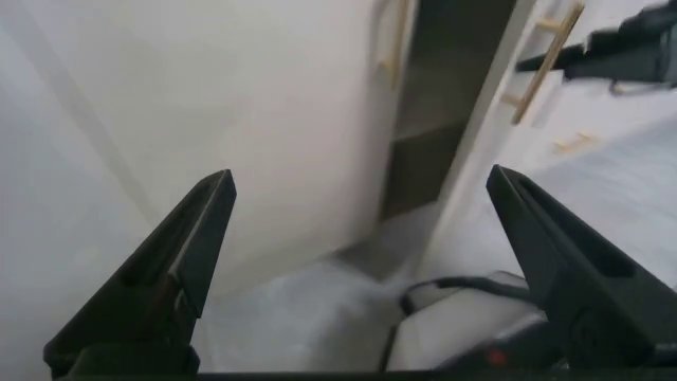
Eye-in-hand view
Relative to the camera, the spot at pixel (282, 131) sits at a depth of 547 millimetres.
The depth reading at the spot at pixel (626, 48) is 362 millimetres.
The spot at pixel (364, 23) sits 471 millimetres from the camera.
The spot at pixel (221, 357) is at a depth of 795 millimetres.
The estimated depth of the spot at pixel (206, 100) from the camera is 452 millimetres.
